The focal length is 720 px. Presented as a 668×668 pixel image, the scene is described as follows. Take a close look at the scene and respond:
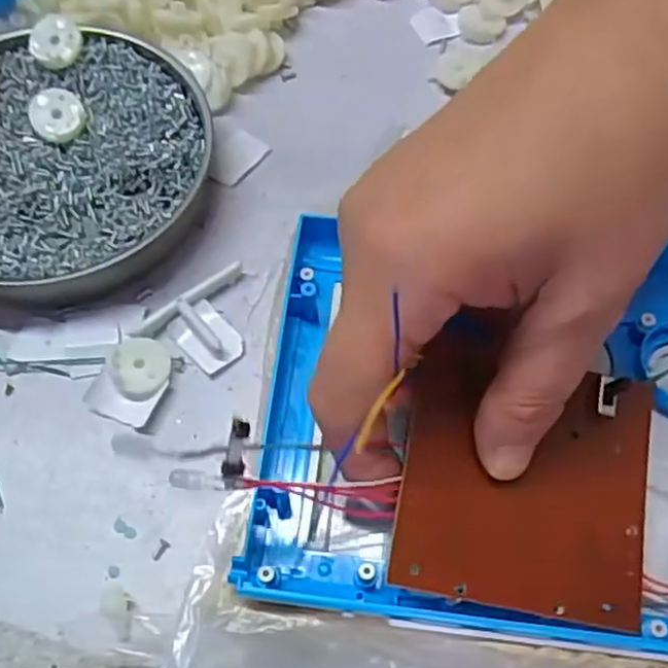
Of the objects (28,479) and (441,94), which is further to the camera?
(441,94)

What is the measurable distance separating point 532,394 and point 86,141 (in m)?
0.232

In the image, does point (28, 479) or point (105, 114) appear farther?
point (105, 114)

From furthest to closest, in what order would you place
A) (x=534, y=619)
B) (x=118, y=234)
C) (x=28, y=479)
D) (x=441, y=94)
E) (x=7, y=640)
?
(x=441, y=94)
(x=118, y=234)
(x=28, y=479)
(x=7, y=640)
(x=534, y=619)

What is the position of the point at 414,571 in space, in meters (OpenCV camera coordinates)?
(0.022, 0.066, 0.194)

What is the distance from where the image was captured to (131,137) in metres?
0.320

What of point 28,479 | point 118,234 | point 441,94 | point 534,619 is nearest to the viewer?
point 534,619

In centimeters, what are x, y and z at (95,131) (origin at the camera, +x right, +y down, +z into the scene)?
(-10.5, -8.8, 32.3)

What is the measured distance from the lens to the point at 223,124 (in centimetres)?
33.8

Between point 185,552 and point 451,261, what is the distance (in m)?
0.143

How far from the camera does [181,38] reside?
34.6 centimetres

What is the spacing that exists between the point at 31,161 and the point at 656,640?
0.977 feet

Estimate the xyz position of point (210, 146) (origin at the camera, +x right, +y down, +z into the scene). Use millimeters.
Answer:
(-53, -79, 317)

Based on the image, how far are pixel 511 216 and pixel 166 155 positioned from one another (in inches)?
7.83

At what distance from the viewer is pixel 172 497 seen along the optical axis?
0.252 meters

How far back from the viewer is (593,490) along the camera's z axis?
206mm

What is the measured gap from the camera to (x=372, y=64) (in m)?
0.358

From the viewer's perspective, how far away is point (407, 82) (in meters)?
0.355

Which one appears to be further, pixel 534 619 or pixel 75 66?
pixel 75 66

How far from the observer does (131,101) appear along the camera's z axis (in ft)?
1.065

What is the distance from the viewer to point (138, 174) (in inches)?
12.44

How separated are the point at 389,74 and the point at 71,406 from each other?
0.700ft

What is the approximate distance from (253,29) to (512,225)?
234mm
